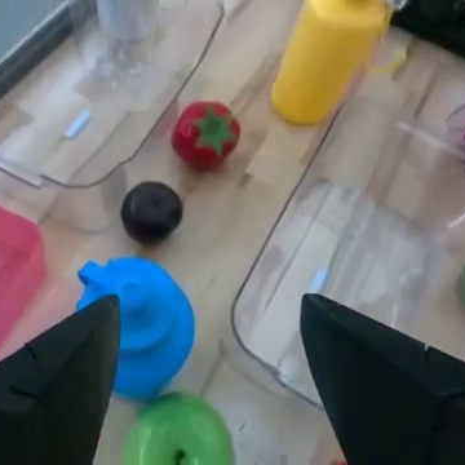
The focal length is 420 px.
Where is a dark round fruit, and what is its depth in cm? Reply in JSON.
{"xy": [153, 206], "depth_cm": 36.8}
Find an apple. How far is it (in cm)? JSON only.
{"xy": [178, 434], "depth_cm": 28.0}
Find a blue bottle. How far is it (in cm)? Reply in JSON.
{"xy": [155, 308], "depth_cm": 19.6}
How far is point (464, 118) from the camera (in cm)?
50.4
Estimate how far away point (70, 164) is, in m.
0.43
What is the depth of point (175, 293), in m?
0.21
